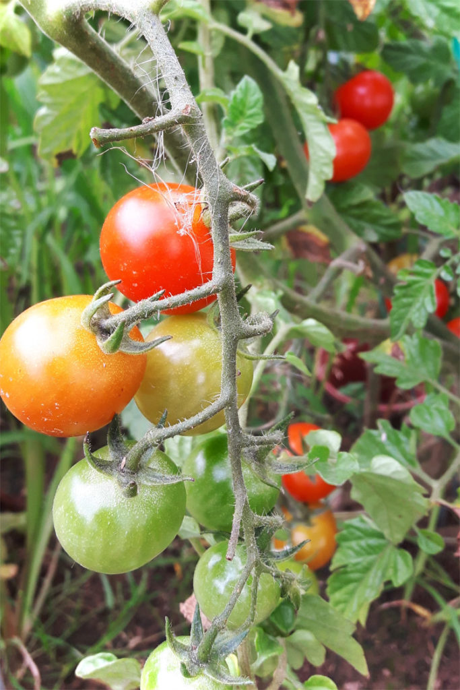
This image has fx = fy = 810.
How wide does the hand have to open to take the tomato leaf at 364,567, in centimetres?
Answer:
3.5 cm
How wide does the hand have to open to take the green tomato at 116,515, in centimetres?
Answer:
3.3 cm
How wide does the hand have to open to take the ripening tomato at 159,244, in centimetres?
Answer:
3.4 cm
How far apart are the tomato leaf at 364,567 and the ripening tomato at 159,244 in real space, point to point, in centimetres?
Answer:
16.1 cm
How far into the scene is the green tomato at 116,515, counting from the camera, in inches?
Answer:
7.8 in
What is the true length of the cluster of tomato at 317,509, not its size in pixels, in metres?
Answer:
0.065 m
